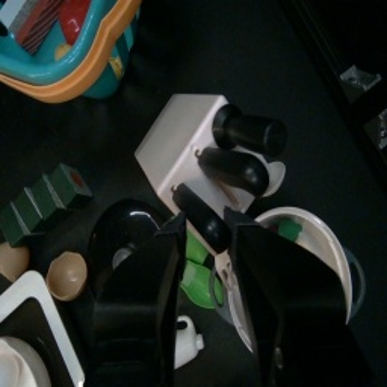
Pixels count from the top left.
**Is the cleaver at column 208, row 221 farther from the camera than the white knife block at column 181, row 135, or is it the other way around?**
The farther one is the white knife block.

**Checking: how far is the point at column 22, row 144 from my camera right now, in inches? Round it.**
The camera is 13 inches from the point at column 22, row 144.

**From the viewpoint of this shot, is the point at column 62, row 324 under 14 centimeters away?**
Nope.

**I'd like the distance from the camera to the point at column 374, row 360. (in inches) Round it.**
The point at column 374, row 360 sits about 10 inches away.

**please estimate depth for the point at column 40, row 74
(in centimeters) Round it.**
Close to 18 centimeters.

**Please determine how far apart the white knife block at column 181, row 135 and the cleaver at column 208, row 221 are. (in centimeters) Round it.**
That's roughly 7 centimeters.

